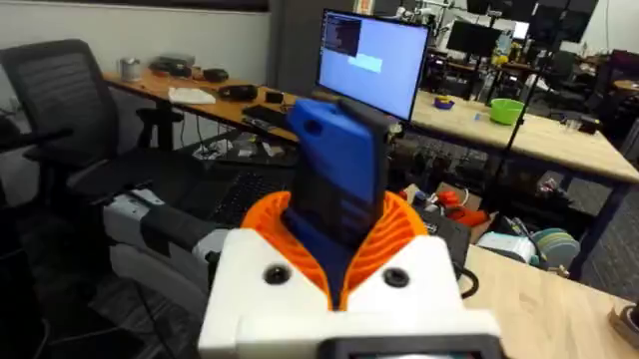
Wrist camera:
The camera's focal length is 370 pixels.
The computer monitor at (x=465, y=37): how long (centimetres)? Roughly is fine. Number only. 56
